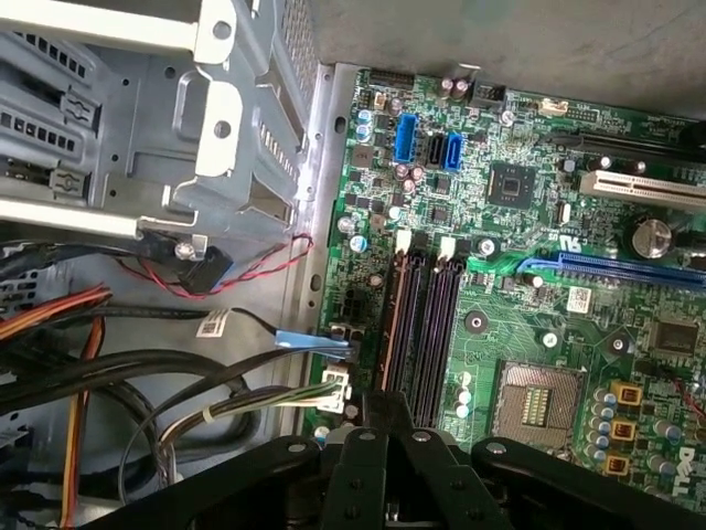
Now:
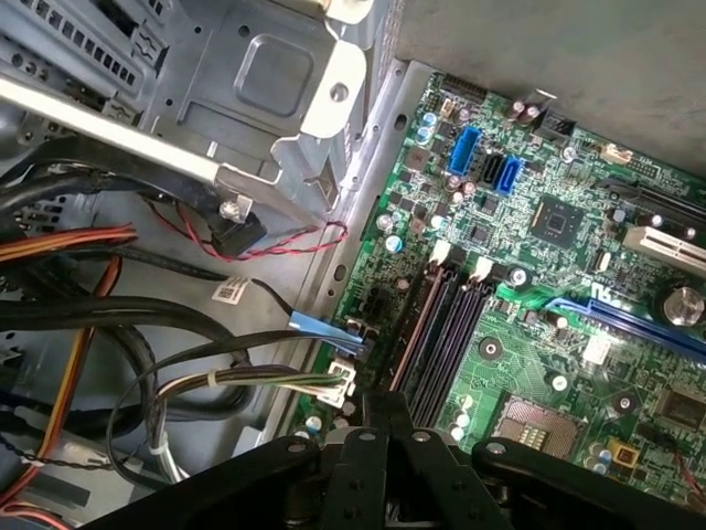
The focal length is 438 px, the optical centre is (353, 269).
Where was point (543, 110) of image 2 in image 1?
[472, 82]
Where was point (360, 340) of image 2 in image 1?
[345, 344]
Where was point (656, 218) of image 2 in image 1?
[605, 159]
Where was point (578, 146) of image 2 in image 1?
[515, 108]
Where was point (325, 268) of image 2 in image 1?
[301, 281]
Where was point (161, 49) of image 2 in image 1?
[94, 109]
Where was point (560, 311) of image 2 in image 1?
[535, 271]
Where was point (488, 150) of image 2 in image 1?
[429, 132]
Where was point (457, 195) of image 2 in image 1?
[408, 183]
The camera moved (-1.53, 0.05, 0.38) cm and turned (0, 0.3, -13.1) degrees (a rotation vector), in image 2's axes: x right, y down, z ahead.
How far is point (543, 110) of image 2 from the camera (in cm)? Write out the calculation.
Match in image 1: (472, 82)
Lens distortion: small
Without the rotation = (472, 82) rotated by (0, -0.3, 13.1) degrees = (509, 114)
Disparity in x = 509 - 543 = -34 px
Pixels from centre = 509 - 353 = 156 px
Depth = (focal length · move right - pixels from centre · move ahead) / disparity = (438 · (-1.53) - 156 · 0.38) / (-34) = (-670.14 - 59.28) / (-34) = -729.42 / (-34) = 21.5 cm
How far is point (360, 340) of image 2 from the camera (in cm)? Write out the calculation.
Match in image 1: (345, 344)
Lens distortion: small
Without the rotation = (345, 344) rotated by (0, -0.3, 13.1) degrees = (326, 340)
Disparity in x = 326 - 360 = -34 px
Pixels from centre = 326 - 353 = -27 px
Depth = (focal length · move right - pixels from centre · move ahead) / disparity = (438 · (-1.53) - (-27) · 0.38) / (-34) = (-670.14 - (-10.26)) / (-34) = -659.88 / (-34) = 19.4 cm
